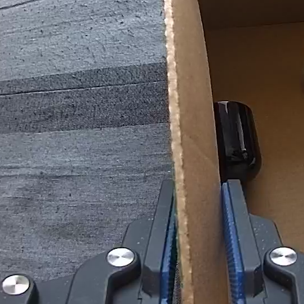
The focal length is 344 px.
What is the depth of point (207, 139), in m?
0.13
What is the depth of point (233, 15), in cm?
25.6
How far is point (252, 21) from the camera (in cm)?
26.1
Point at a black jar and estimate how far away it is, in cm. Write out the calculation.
Location: (237, 142)
Opposite edges: (234, 101), (242, 182)
Span in the image = √((242 - 234)² + (182 - 101)²) = 81 px
Physical span ≈ 4.5 cm
Distance from the camera = focal length · physical span / span in the image = 344 · 4.5 / 81 = 19.1 cm
